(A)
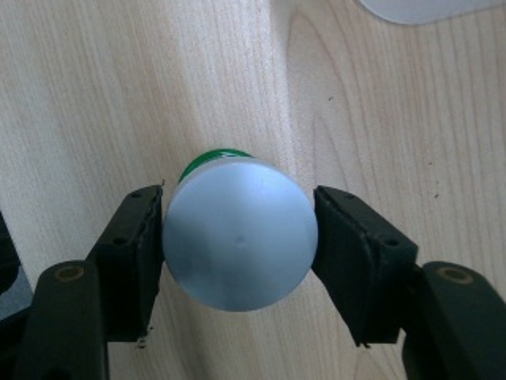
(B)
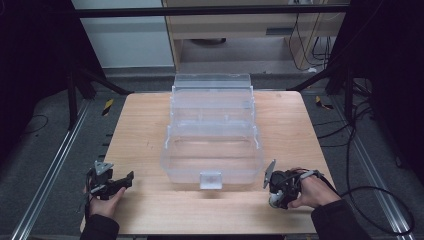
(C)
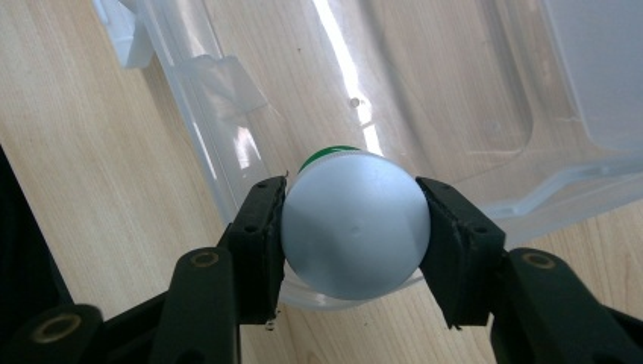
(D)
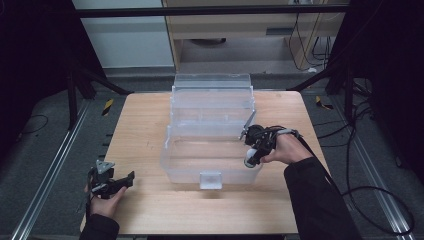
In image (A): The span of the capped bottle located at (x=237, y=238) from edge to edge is 3.8 centimetres.
